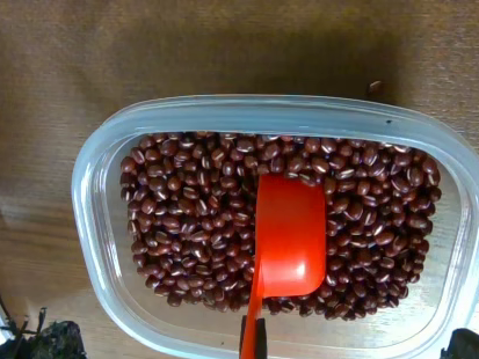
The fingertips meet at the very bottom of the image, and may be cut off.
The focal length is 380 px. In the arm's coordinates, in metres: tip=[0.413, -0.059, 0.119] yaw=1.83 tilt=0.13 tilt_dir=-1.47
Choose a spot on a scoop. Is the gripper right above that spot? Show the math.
Scoop: pixel (290, 202)
Going straight down, the gripper lands at: (289, 234)
Error right in the picture ≈ 0.000 m
Error up in the picture ≈ 0.010 m
Picture right, in the arm's axes = (cos(yaw), sin(yaw)) = (cos(1.83), sin(1.83)) = (-0.256, 0.967)
Picture up, in the arm's axes = (-sin(yaw), cos(yaw)) = (-0.967, -0.256)
Move = error right * picture right + error up * picture up = 0.000 * (-0.256, 0.967) + 0.010 * (-0.967, -0.256) = (-0.010, -0.003) m
Goal = tip + move = (0.413, -0.059) + (-0.010, -0.003) = (0.403, -0.062) m
Distance to move = sqrt((-0.010)^2 + (-0.003)^2) = 0.010 m
Lined up (within 0.02 m)? 0.010 < 0.02, so yes
